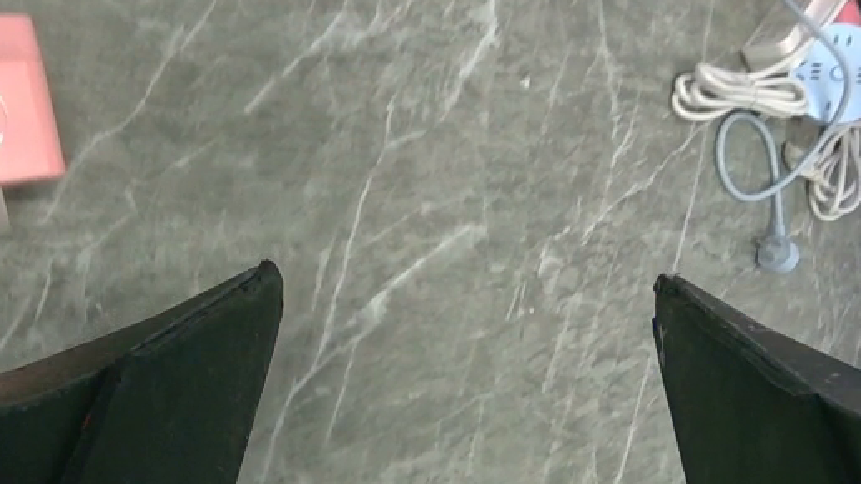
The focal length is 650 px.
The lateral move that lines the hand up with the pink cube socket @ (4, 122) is 16.5 centimetres to the left.
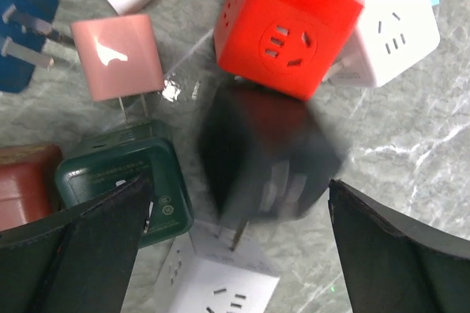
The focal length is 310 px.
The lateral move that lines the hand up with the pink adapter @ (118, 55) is 6.6 centimetres to the left.
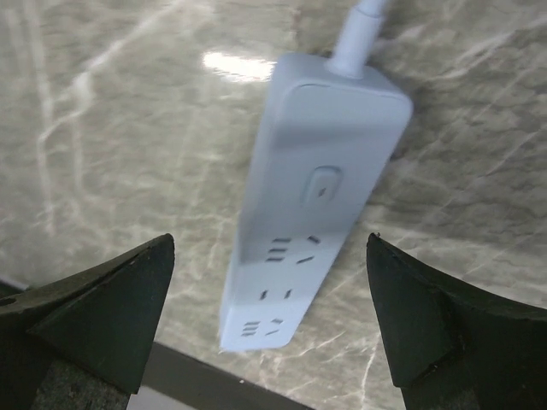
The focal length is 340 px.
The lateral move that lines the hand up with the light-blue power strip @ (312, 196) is 1.7 centimetres to the right.
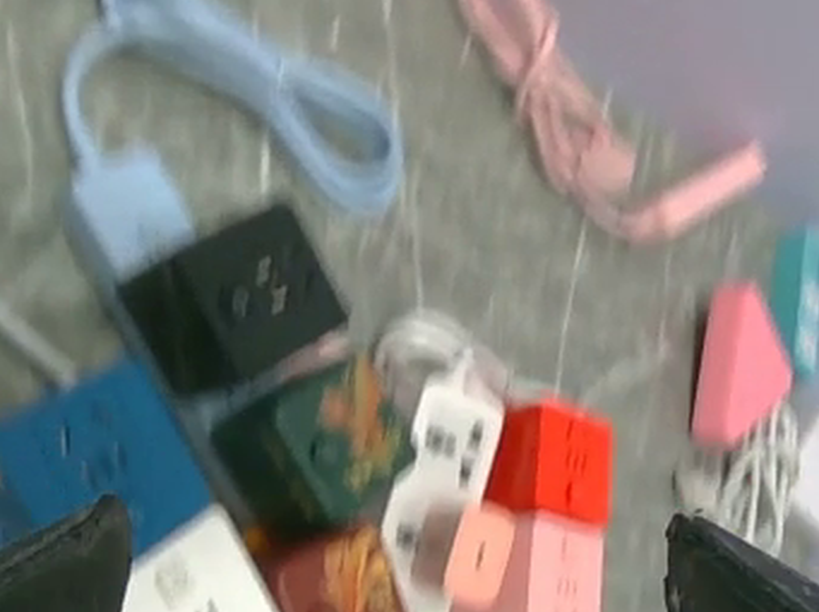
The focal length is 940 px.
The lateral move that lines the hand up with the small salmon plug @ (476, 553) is 2.4 centimetres to the right.
